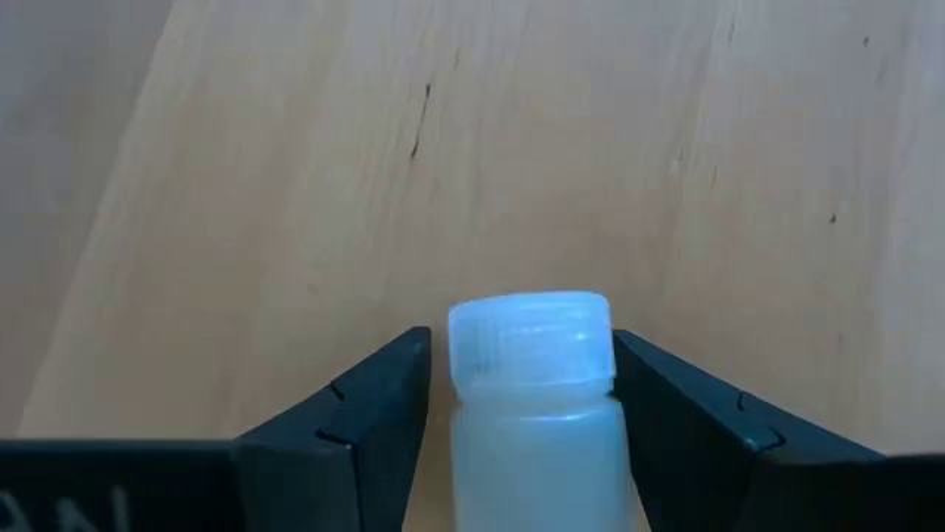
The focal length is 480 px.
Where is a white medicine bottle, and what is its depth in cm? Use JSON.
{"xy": [542, 479], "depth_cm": 8.2}
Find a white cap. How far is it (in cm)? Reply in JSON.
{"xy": [529, 339], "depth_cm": 8.5}
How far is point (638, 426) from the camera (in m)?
0.09
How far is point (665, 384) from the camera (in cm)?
7.5
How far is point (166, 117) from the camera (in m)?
0.12
